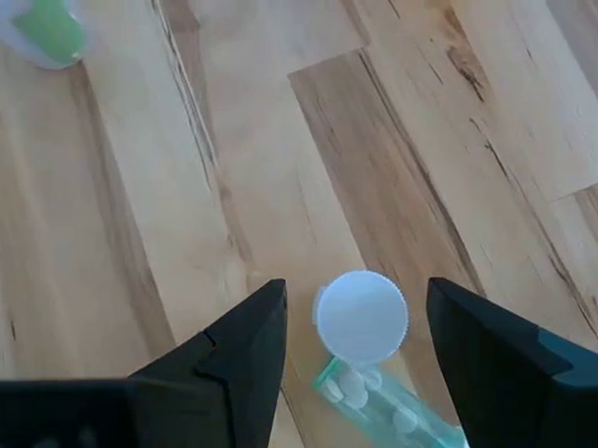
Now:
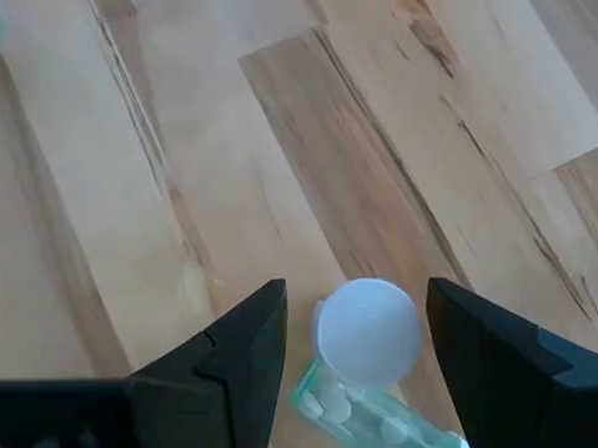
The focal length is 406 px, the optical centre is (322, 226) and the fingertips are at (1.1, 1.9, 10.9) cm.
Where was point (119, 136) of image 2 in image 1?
[178, 139]
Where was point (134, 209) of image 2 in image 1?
[187, 204]
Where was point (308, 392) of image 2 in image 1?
[330, 379]
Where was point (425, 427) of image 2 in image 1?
[433, 418]
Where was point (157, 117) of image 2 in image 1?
[213, 124]
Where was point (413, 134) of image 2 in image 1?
[442, 152]
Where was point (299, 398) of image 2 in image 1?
[321, 384]
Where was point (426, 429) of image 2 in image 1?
[434, 421]
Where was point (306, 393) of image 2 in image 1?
[328, 380]
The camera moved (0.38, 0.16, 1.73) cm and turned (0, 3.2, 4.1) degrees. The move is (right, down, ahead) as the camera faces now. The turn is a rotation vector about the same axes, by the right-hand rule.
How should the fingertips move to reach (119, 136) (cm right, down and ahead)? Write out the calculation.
Same point in image 1: (178, 139)
Lens distortion: small
Without the rotation = (178, 139) rotated by (0, -3.2, -4.1) degrees = (146, 149)
Disparity in x = 146 - 119 = 27 px
Pixels from centre = 146 - 322 = -176 px
Depth = (focal length * move right - pixels from centre * move ahead) / disparity = (406 * 0.38 - (-176) * 1.73) / 27 = (154.28 - (-304.48)) / 27 = 458.76 / 27 = 17.0 cm
Right of the camera = (x - centre x) * depth / focal length = (119 - 322) * 17.0 / 406 = -8.5 cm
Down from the camera = (y - centre y) * depth / focal length = (136 - 226) * 17.0 / 406 = -3.8 cm
From the fingertips = (right, down, depth) - fingertips = (-8.5, -3.8, 17.0) - (1.1, 1.9, 10.9) = (-9.6, -5.7, 6.1) cm
Between the fingers? no
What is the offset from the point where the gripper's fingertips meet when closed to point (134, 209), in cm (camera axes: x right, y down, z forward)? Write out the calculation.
Same point in image 1: (187, 204)
Lens distortion: small
Without the rotation = (187, 204) rotated by (0, -3.2, -4.1) degrees = (160, 214)
Disparity in x = 160 - 134 = 26 px
Pixels from centre = 160 - 322 = -162 px
Depth = (focal length * move right - pixels from centre * move ahead) / disparity = (406 * 0.38 - (-162) * 1.73) / 26 = (154.28 - (-280.26)) / 26 = 434.54 / 26 = 16.7 cm
Right of the camera = (x - centre x) * depth / focal length = (134 - 322) * 16.7 / 406 = -7.7 cm
Down from the camera = (y - centre y) * depth / focal length = (209 - 226) * 16.7 / 406 = -0.7 cm
From the fingertips = (right, down, depth) - fingertips = (-7.7, -0.7, 16.7) - (1.1, 1.9, 10.9) = (-8.8, -2.6, 5.8) cm
Between the fingers? no
